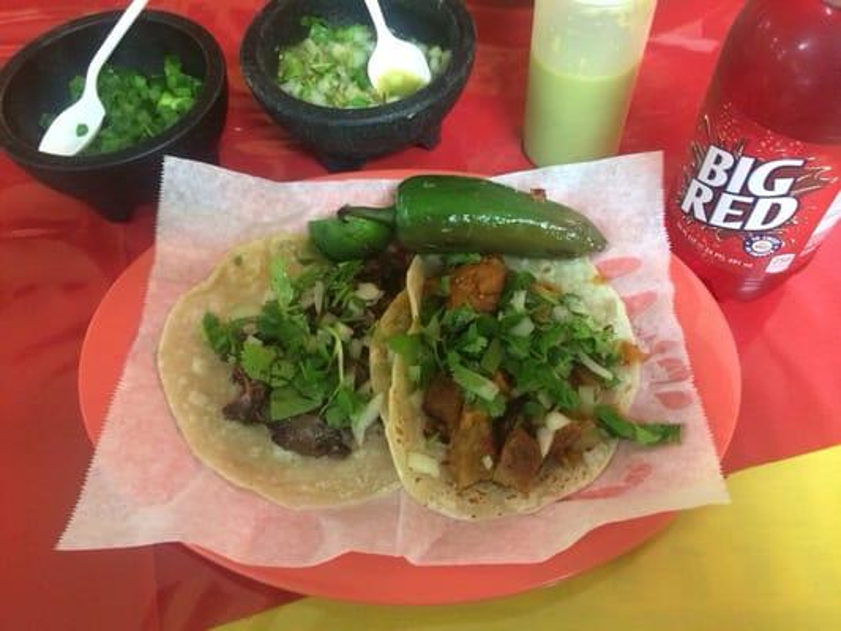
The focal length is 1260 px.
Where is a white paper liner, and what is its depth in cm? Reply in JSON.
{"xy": [281, 537], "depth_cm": 48.4}
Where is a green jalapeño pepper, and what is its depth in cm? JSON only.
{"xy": [464, 223], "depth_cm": 54.5}
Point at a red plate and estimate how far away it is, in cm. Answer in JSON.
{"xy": [401, 571], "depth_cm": 46.9}
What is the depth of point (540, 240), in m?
0.551
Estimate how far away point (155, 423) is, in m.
0.517
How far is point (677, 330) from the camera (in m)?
0.529
